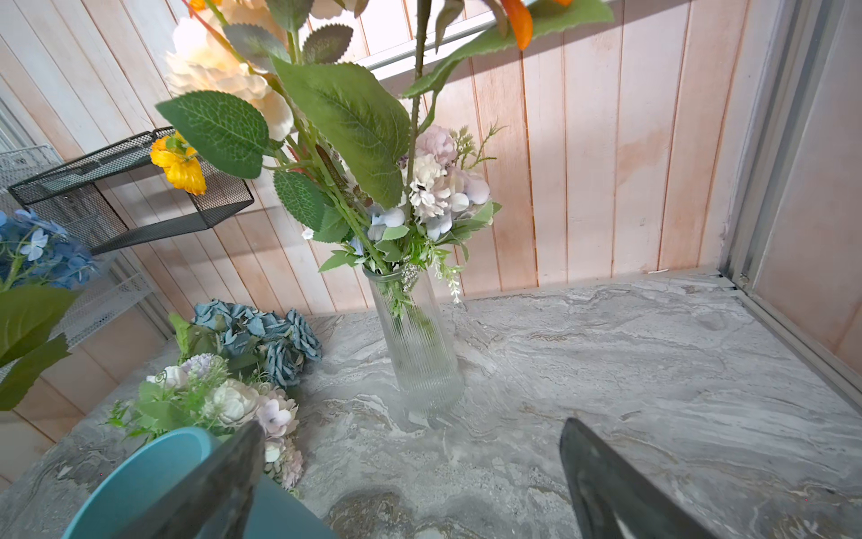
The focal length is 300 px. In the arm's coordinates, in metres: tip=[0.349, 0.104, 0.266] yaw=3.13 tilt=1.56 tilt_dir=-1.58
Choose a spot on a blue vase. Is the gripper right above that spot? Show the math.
Blue vase: pixel (166, 459)
Going straight down, the gripper lands: below the picture
Offset right in the picture ≈ -0.160 m
Offset up in the picture ≈ 0.048 m
Picture right, in the arm's axes = (cos(yaw), sin(yaw)) = (cos(3.13), sin(3.13)) = (-1.000, 0.012)
Picture up, in the arm's axes = (-sin(yaw), cos(yaw)) = (-0.012, -1.000)
Move = offset right × picture right + offset up × picture up = -0.160 × (-1.000, 0.012) + 0.048 × (-0.012, -1.000) = (0.159, -0.050) m
New position = tip + move = (0.349, 0.104) + (0.159, -0.050) = (0.508, 0.054) m
Length of the move = √(0.159² + (-0.050)²) = 0.167 m
Lined up (within 0.02 m)? 0.167 ≥ 0.02, so no
